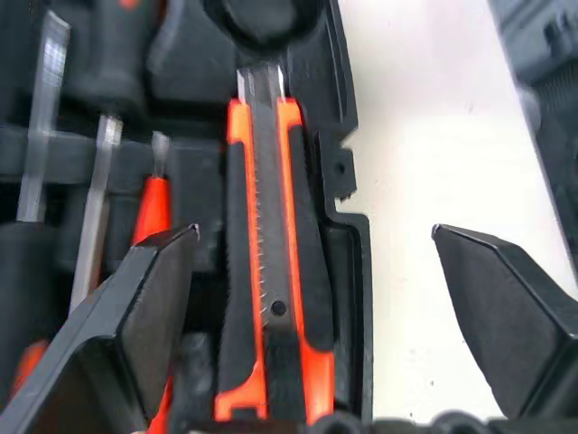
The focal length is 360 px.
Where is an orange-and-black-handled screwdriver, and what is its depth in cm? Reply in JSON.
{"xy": [275, 356], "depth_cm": 11.6}
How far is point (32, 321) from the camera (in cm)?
11.2
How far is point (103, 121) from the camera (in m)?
0.137
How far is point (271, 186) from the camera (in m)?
0.134
